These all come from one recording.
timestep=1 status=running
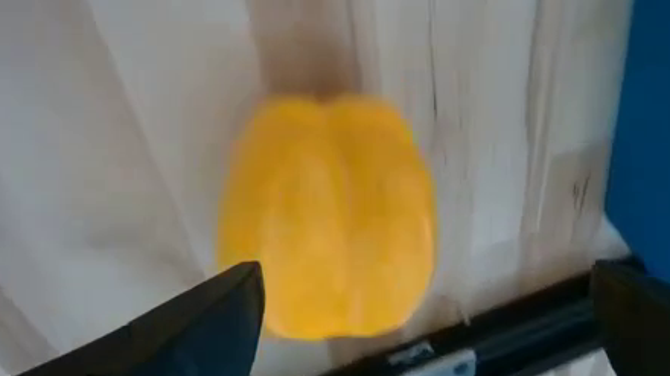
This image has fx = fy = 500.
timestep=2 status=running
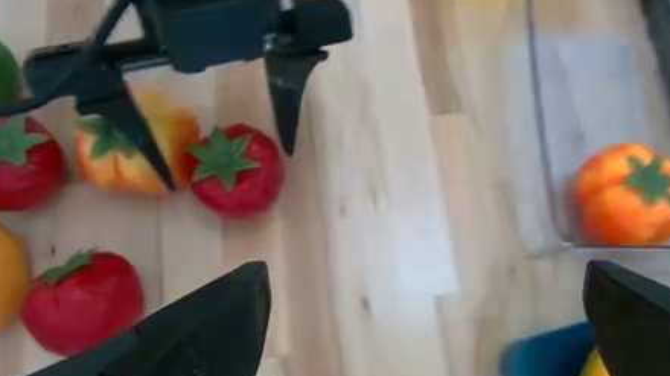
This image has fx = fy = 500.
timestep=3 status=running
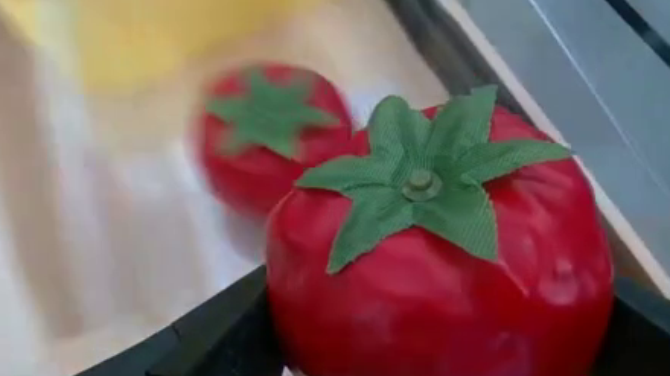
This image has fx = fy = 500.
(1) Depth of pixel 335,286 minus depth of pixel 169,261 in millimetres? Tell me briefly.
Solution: My estimate is -147 mm.
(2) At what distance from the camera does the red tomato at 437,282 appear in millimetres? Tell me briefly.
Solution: 71 mm or so.
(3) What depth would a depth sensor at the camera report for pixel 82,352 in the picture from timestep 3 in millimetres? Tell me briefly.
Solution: It's roughly 205 mm from the lens.
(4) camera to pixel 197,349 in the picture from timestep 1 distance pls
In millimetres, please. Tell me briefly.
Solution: Its depth is about 77 mm.
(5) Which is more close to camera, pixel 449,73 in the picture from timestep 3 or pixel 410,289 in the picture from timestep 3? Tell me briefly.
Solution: Pixel 410,289 in the picture from timestep 3 is nearer.
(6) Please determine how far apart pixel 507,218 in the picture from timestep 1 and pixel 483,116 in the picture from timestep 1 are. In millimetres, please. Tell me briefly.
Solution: 71 mm or so.
